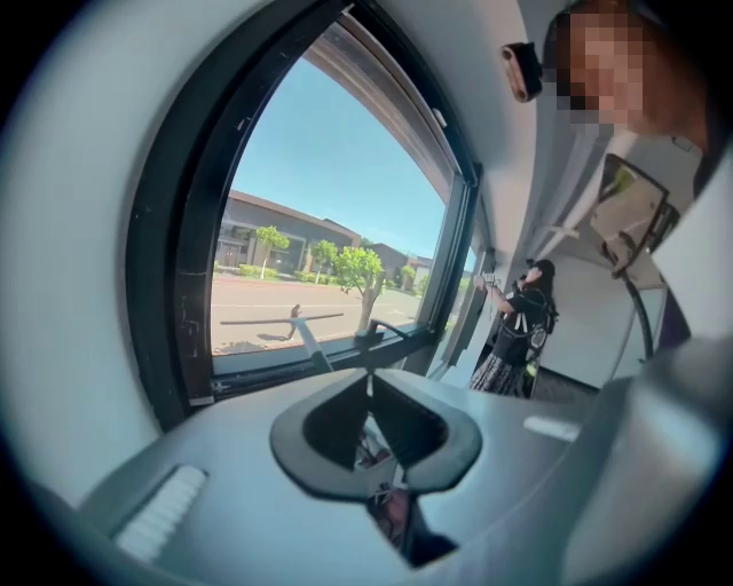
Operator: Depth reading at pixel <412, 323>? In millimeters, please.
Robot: 748
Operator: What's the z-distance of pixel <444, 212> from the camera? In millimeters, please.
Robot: 711
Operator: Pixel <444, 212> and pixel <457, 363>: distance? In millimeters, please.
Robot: 2250
